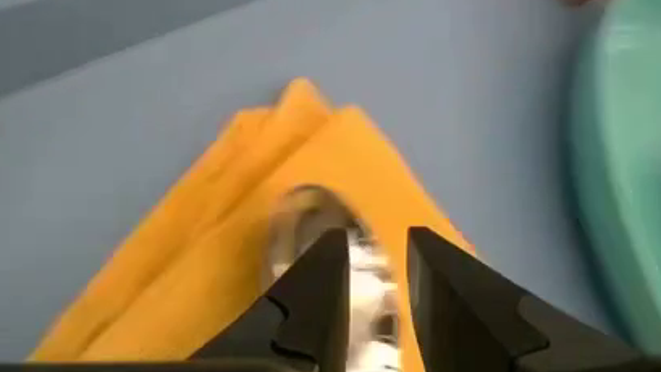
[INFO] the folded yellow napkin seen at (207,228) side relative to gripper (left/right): Left
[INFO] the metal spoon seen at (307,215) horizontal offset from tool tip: Left: 1.5 centimetres
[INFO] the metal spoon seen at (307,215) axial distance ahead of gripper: 2.9 centimetres
